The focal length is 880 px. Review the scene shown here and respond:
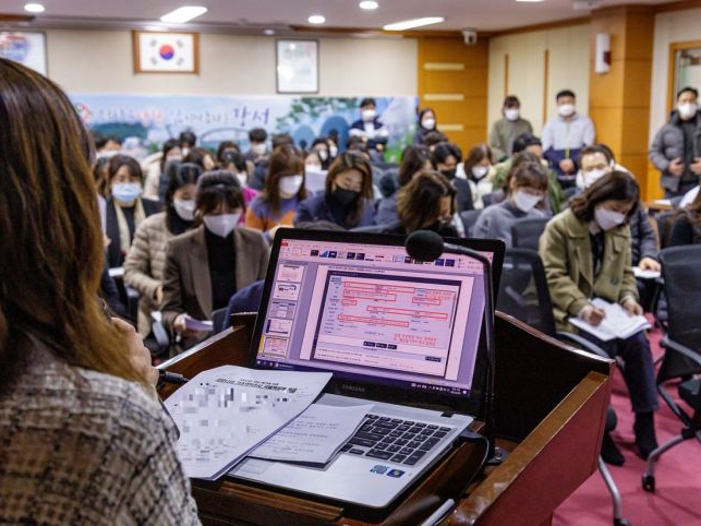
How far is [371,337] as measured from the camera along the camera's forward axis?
5.31ft

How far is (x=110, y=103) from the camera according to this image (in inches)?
438

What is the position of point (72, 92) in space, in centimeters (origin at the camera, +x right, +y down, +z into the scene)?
(-359, -220, 1133)

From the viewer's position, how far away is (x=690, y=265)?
353cm

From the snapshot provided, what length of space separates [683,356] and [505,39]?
1081 cm

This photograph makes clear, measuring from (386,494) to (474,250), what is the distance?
0.54 metres

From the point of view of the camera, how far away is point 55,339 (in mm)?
897

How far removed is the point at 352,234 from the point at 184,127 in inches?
408

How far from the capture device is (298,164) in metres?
5.89

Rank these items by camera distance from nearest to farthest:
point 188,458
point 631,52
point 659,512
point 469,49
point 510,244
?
point 188,458, point 659,512, point 510,244, point 631,52, point 469,49

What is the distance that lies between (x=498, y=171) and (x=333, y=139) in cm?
392

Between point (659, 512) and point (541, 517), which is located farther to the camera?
point (659, 512)

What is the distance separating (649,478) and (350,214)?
2544 mm

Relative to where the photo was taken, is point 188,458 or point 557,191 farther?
point 557,191

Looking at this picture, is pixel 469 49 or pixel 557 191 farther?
pixel 469 49

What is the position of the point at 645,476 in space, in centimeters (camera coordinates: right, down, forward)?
(122, 88, 364)

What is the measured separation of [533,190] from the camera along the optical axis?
5104 mm

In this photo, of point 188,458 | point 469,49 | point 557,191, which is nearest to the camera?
point 188,458

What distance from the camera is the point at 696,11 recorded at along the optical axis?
1007cm

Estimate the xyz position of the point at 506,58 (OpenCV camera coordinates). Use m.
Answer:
(2.39, -3.14, 13.48)

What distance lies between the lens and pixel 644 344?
4.04 m

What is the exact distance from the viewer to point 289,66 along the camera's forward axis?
1270 cm

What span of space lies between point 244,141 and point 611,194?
27.7 feet
